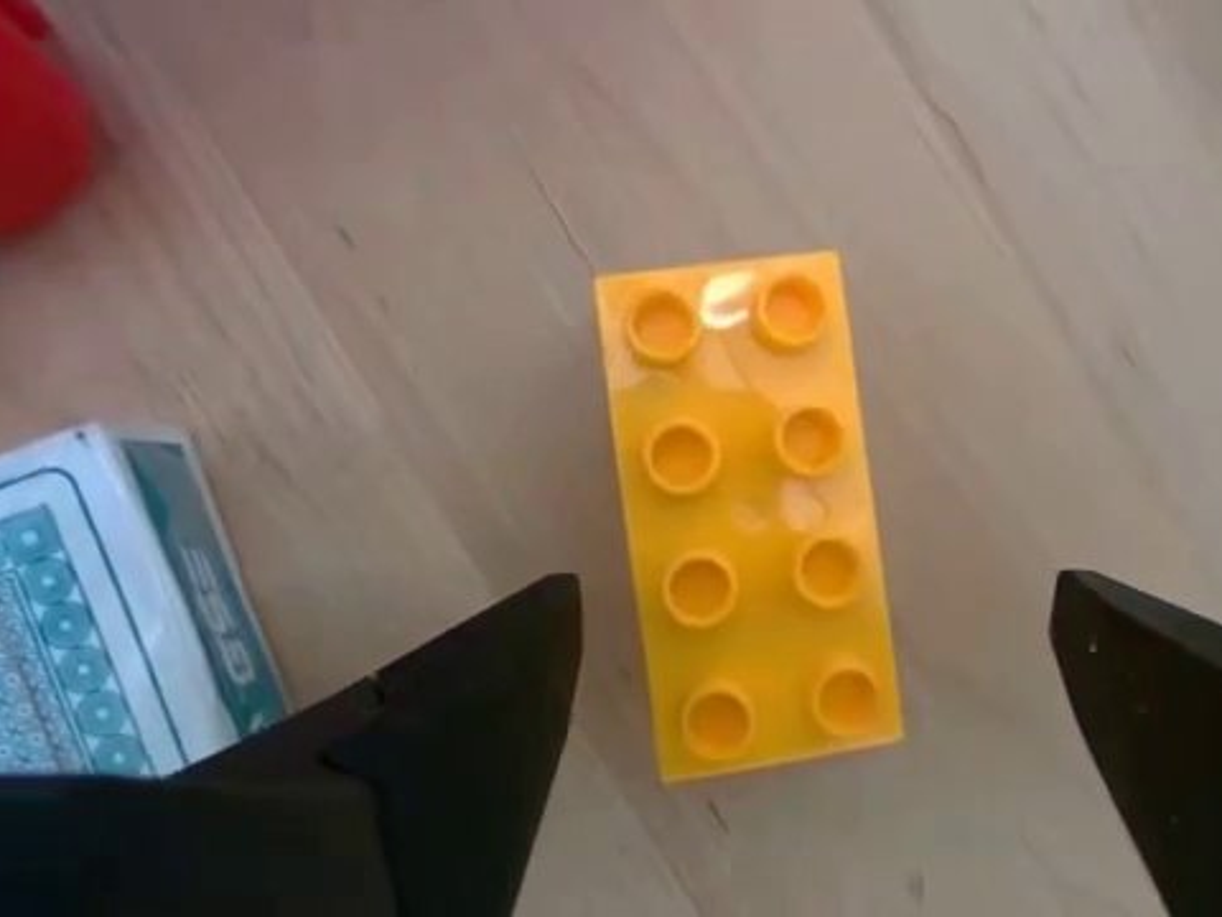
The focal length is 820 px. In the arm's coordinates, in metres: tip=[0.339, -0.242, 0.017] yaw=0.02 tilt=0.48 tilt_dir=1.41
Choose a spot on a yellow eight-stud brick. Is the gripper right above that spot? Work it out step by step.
Yellow eight-stud brick: at (744, 510)
Spot straight below the gripper: (813, 604)
Offset right in the picture ≈ -0.010 m
Offset up in the picture ≈ 0.011 m
Picture right, in the arm's axes = (cos(yaw), sin(yaw)) = (cos(0.02), sin(0.02)) = (1.000, 0.020)
Picture up, in the arm's axes = (-sin(yaw), cos(yaw)) = (-0.020, 1.000)
Move = offset right * picture right + offset up * picture up = -0.010 * (1.000, 0.020) + 0.011 * (-0.020, 1.000) = (-0.010, 0.011) m
Goal = tip + move = (0.339, -0.242) + (-0.010, 0.011) = (0.329, -0.231) m
Length of the move = sqrt((-0.010)^2 + 0.011^2) = 0.015 m
Lined up (within 0.02 m)? 0.015 < 0.02, so yes
